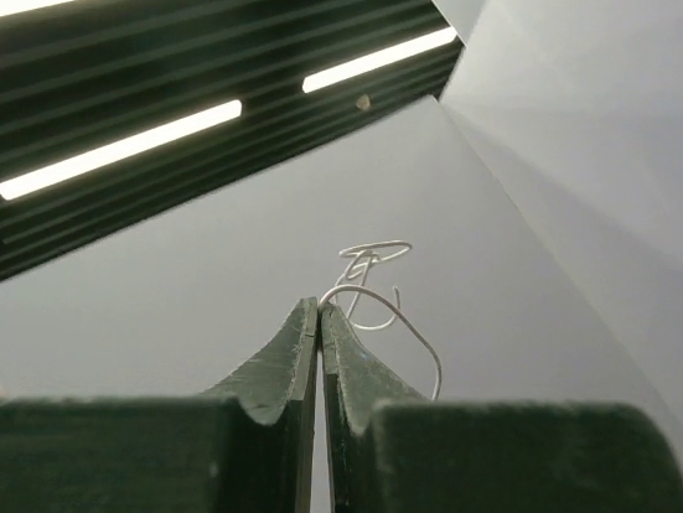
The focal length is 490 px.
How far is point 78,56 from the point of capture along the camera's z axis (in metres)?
1.764

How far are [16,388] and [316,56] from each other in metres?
2.546

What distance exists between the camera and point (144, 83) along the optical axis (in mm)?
2068

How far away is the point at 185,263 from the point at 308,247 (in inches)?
6.95

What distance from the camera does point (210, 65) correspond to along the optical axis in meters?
2.225

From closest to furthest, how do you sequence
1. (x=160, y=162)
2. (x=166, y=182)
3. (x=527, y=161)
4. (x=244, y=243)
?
(x=244, y=243), (x=527, y=161), (x=160, y=162), (x=166, y=182)

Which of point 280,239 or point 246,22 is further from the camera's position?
point 246,22

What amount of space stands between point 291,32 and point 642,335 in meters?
2.241

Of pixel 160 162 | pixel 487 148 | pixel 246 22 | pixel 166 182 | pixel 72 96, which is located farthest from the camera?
pixel 166 182

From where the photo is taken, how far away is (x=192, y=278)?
0.666 m

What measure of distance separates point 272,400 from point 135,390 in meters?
0.594

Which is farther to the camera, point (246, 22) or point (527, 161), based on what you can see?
point (246, 22)

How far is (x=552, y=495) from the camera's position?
31mm

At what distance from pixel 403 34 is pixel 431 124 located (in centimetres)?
258.2

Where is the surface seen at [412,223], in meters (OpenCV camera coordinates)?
(0.111, -0.052, 0.771)

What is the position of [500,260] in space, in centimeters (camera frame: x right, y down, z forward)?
(25.1, 0.7, 77.8)

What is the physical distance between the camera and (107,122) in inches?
84.20

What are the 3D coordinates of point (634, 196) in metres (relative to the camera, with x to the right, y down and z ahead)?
(0.366, -0.075, 0.615)

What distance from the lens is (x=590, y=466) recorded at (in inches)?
1.25

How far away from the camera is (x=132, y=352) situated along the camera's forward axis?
61.2 centimetres

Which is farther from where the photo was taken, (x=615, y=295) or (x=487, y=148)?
(x=487, y=148)

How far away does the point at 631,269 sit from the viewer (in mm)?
677

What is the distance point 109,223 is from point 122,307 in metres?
2.461
